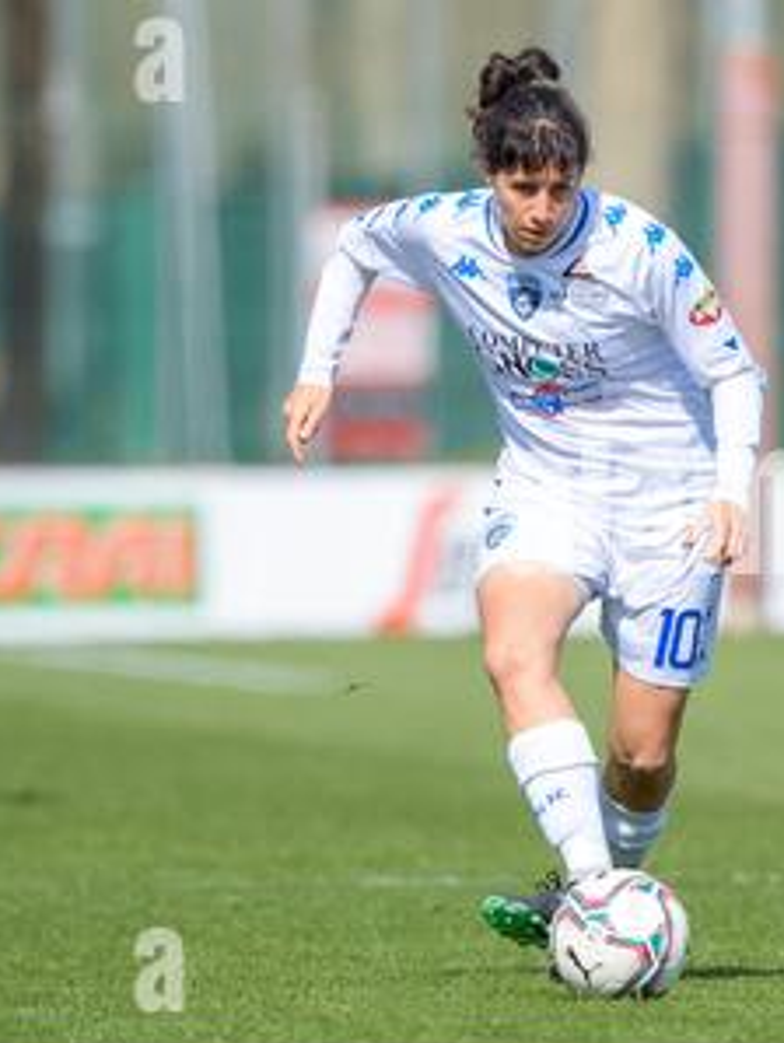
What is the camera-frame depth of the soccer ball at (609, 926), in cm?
1006.2
